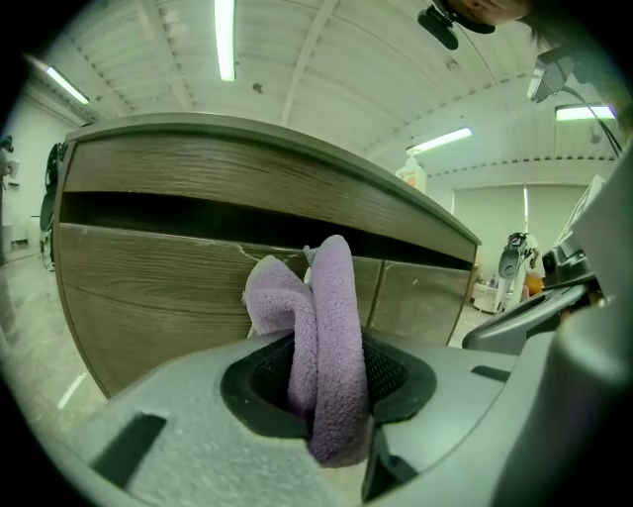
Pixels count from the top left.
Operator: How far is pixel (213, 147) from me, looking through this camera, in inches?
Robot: 3.3 inches
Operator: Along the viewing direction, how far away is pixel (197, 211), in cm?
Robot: 9.2 centimeters
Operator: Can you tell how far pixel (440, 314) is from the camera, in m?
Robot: 0.271 meters
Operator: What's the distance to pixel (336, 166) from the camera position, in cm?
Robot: 12.6 centimeters
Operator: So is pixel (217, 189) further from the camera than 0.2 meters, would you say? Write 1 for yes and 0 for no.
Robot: 0
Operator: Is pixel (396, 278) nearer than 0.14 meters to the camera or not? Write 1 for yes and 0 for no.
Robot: 0
